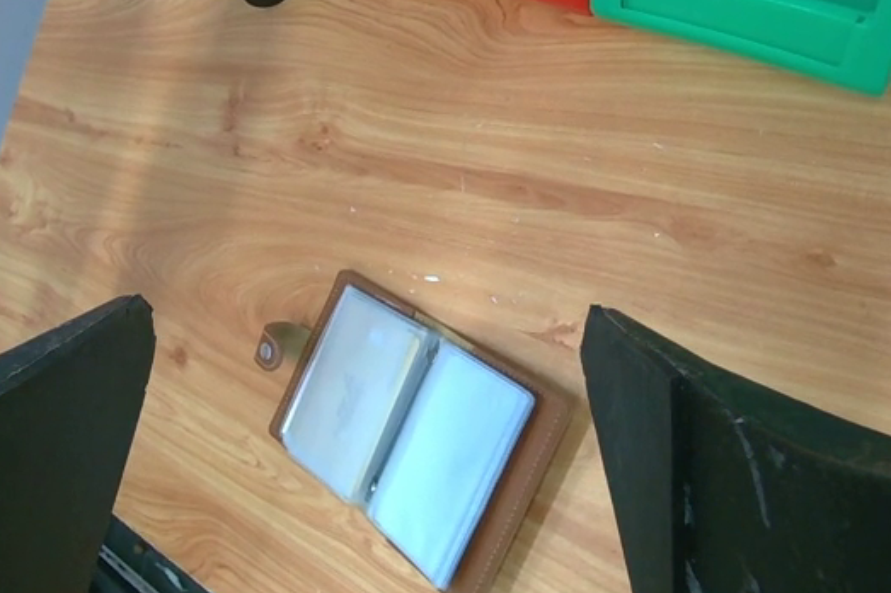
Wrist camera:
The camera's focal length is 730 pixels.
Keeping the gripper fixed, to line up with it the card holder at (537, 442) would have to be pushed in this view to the left.
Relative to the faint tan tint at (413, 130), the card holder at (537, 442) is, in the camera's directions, 0.05m to the right, 0.15m down and 0.10m back.
